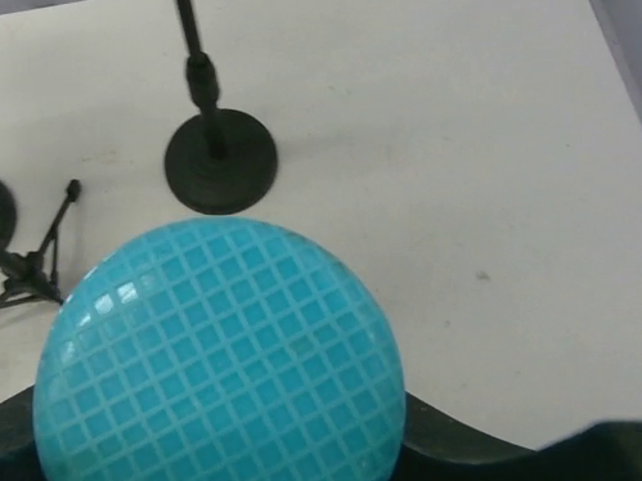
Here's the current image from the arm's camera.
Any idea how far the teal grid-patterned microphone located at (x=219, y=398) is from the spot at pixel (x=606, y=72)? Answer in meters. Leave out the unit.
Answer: 0.625
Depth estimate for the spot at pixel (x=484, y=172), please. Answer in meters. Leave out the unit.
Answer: 0.551
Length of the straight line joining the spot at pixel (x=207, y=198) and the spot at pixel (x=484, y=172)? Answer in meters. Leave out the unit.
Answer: 0.258
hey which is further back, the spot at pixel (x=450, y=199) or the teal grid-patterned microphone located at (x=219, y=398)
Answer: spot at pixel (x=450, y=199)
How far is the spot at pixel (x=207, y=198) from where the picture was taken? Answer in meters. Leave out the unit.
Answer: 0.513
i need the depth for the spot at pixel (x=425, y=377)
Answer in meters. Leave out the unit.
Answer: 0.479
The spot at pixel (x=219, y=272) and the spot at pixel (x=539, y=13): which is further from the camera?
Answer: spot at pixel (x=539, y=13)
